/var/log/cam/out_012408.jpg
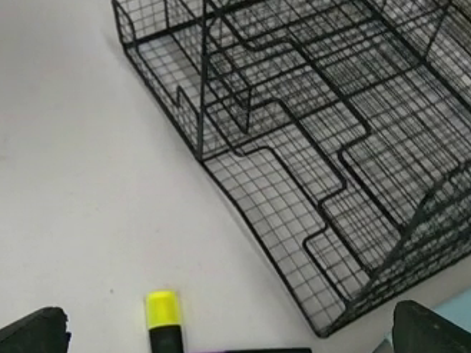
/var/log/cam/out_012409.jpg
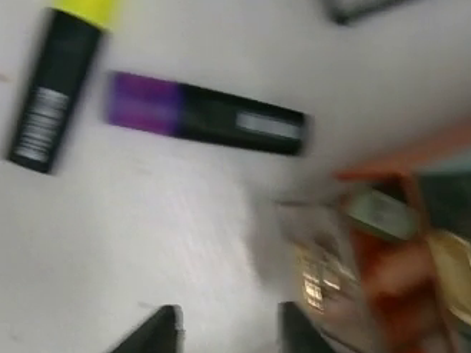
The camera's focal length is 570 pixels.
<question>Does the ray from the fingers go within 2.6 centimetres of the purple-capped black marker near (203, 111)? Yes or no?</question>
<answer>no</answer>
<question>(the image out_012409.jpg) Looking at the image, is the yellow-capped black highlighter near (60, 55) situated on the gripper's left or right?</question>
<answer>left</answer>
